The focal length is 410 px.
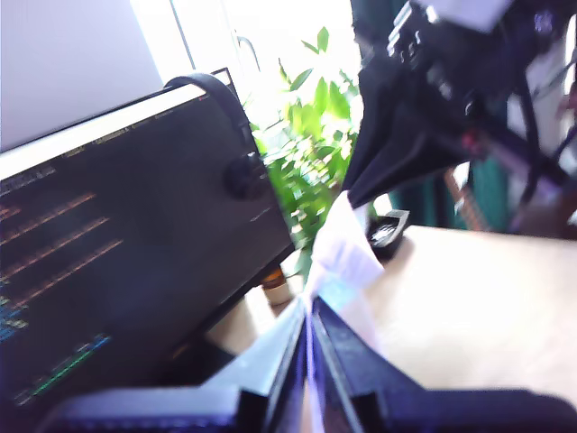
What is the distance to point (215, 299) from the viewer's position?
603mm

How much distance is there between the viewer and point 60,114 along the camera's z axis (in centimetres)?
51.9

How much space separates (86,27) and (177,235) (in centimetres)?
29.2

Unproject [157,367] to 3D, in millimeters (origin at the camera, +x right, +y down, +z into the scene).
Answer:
(-182, 194, 544)

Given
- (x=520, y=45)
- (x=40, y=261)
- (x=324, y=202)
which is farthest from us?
(x=324, y=202)

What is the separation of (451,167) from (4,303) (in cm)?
44.0

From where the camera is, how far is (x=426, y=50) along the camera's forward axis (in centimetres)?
20.8

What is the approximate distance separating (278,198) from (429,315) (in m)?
0.308

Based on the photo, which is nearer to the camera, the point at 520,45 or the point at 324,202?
the point at 520,45

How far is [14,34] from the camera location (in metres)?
0.472

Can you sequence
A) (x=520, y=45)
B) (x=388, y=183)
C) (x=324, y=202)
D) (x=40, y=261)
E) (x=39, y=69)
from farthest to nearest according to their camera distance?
(x=324, y=202)
(x=39, y=69)
(x=40, y=261)
(x=388, y=183)
(x=520, y=45)

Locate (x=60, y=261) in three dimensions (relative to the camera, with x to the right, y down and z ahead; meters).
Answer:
(-0.258, 0.044, 0.452)

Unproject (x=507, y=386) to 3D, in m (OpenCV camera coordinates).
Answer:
(0.265, 0.206, 0.511)

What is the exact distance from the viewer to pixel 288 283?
0.768 metres

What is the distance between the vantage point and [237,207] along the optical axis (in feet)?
2.037

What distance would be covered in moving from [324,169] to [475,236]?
0.329 m

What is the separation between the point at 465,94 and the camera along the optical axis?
201 mm

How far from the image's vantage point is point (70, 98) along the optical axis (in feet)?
1.723

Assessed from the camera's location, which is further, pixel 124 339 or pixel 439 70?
pixel 124 339

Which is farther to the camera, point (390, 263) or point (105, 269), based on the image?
point (390, 263)

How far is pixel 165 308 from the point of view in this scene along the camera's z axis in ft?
1.788

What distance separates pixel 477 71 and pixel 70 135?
430mm

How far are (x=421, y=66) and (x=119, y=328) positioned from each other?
456 mm
